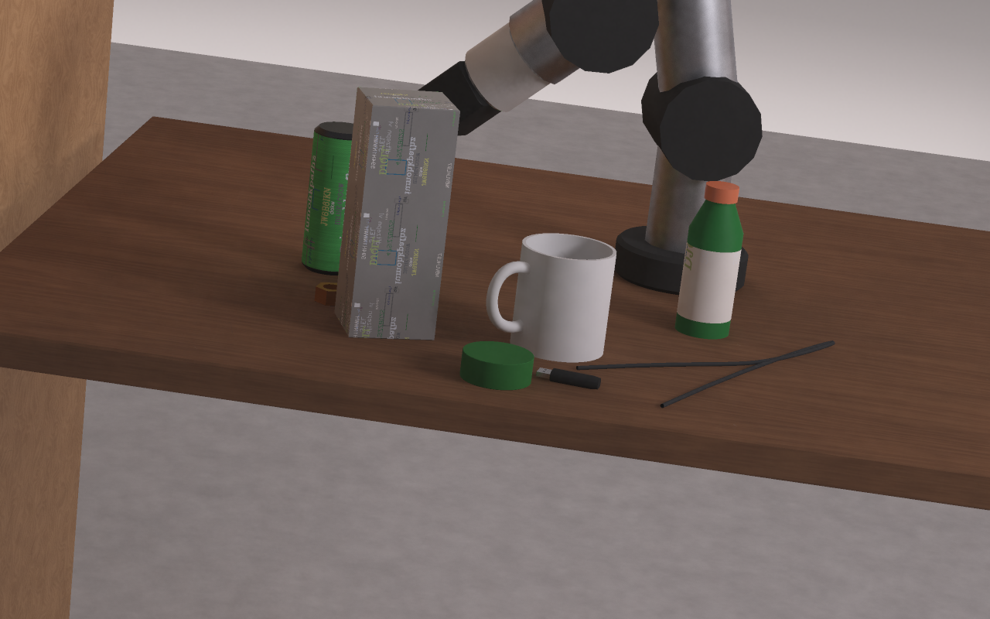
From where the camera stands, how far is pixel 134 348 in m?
2.087

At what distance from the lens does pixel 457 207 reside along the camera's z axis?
263.4 centimetres

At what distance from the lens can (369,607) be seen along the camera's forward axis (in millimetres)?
3557

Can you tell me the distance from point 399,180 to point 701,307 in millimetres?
318

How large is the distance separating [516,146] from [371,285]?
4.168 meters

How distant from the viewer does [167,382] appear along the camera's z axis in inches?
81.98

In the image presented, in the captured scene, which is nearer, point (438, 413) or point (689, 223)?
point (438, 413)

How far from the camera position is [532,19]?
2.284 m

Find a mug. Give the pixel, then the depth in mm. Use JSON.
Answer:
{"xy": [558, 296], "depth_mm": 2166}

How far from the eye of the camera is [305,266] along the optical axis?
235.5 cm

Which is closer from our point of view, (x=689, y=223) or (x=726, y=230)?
(x=726, y=230)

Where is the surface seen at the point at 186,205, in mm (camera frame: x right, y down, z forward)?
(-304, -102, 2522)

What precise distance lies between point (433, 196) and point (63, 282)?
13.47 inches

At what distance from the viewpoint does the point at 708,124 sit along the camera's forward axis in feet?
7.805

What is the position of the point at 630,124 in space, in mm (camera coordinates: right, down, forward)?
(356, -486, 6711)

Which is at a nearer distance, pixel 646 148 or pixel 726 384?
pixel 726 384

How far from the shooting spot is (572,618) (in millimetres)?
3599

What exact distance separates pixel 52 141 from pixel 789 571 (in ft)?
5.276

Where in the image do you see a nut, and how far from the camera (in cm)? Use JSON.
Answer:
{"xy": [326, 293], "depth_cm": 225.6}
